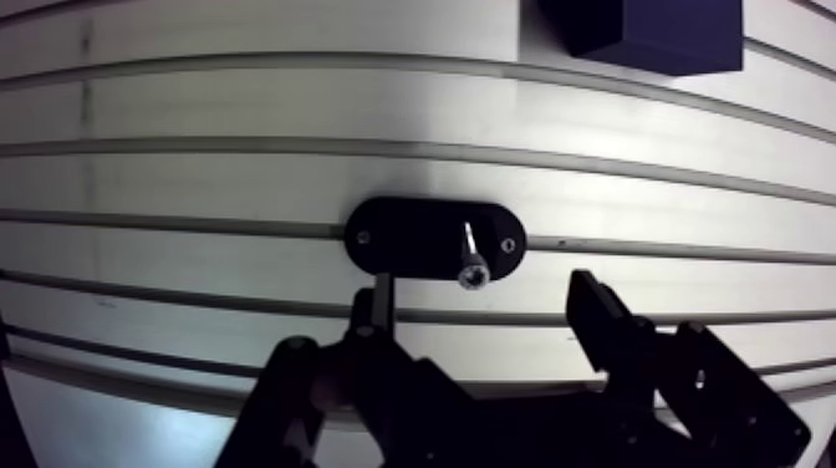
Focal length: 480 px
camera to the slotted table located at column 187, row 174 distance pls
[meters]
0.270 m from the camera.
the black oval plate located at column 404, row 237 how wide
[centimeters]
Somewhere near 4.4 cm.
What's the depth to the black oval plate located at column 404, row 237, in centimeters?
That's 26.6 cm.
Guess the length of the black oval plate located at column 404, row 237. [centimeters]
10.5 cm end to end.
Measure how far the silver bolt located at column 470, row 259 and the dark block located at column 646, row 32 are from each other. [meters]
Best guess: 0.138 m.
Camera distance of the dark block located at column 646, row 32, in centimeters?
Close to 18.2 cm.
